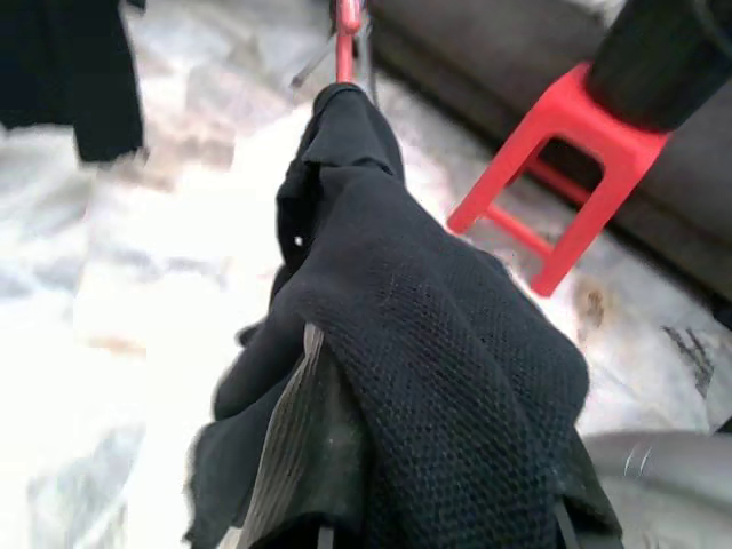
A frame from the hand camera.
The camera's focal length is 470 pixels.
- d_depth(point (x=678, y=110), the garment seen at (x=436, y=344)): 846 mm
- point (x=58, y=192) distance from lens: 1031 mm
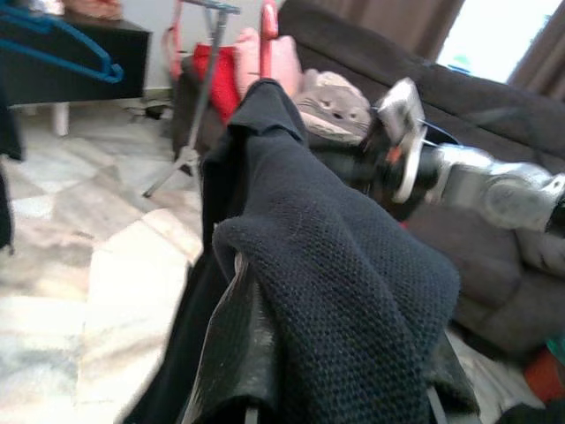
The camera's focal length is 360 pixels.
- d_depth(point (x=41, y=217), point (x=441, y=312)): 1206 mm
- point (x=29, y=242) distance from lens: 1162 mm
